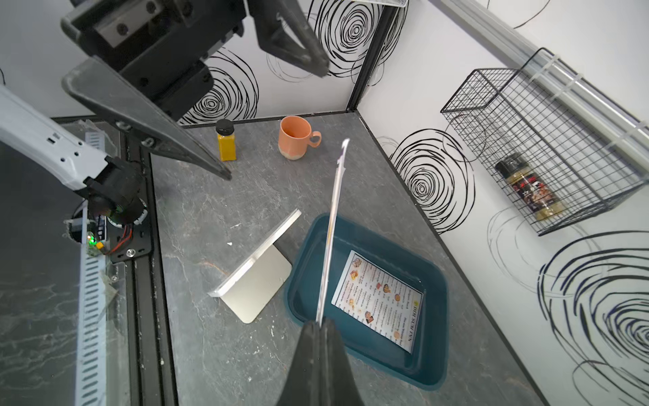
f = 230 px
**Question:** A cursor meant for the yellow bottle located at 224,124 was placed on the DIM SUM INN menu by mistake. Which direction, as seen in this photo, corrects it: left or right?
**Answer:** Left.

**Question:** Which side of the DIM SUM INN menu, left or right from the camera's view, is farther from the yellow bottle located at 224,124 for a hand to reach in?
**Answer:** Right.

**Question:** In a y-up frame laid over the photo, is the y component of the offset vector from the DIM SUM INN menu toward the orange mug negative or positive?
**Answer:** Positive.

